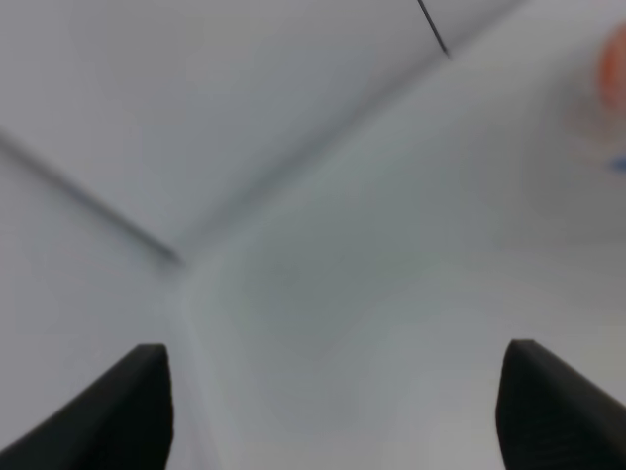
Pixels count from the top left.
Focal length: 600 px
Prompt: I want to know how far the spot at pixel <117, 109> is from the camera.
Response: 60 centimetres

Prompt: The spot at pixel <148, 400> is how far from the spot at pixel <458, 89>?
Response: 57 centimetres

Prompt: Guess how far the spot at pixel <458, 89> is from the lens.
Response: 62 centimetres

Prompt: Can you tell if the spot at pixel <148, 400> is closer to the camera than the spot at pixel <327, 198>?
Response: yep

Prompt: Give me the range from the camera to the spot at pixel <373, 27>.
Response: 61 centimetres

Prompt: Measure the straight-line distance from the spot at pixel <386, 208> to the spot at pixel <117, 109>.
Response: 28 centimetres

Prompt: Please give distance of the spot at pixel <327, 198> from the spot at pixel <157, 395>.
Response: 54 centimetres

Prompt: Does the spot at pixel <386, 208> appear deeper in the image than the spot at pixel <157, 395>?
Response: yep

